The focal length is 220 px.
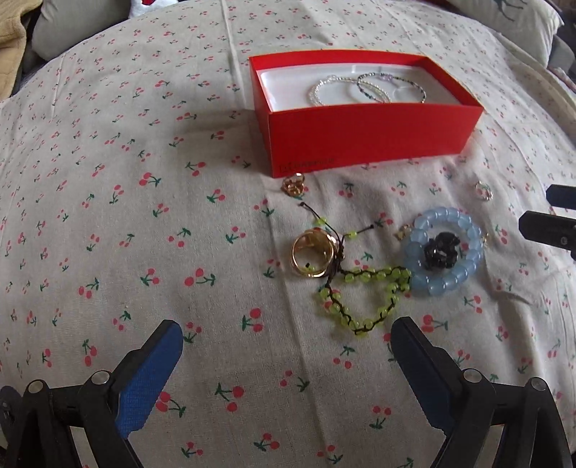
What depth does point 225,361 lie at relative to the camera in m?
0.129

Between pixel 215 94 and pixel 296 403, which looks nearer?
pixel 296 403

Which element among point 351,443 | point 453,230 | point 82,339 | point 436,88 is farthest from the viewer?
point 436,88

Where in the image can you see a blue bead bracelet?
[415, 251]

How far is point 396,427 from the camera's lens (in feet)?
0.352

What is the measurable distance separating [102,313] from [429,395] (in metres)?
0.180

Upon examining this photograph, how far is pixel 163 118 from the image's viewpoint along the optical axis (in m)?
0.211

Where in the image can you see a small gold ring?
(293,185)

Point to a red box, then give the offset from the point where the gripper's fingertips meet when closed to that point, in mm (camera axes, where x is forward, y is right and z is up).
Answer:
(367,133), offset (36, 54, 109)

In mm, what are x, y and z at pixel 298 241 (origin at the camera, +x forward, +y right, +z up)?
(162, 6, 0)

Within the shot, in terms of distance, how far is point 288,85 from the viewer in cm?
18.8

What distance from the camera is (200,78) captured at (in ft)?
0.788

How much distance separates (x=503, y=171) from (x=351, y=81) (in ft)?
0.573

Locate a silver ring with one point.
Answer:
(484, 191)

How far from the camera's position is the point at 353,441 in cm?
10.6

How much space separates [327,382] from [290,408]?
0.023 metres

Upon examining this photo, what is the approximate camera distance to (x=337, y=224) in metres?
0.174

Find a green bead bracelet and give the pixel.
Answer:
[363, 299]

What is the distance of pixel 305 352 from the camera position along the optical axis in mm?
131

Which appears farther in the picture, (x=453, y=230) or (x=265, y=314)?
(x=453, y=230)

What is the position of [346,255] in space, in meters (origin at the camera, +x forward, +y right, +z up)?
(0.162, 0.036, -0.008)

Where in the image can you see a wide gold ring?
[312, 254]

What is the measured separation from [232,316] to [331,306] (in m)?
0.056
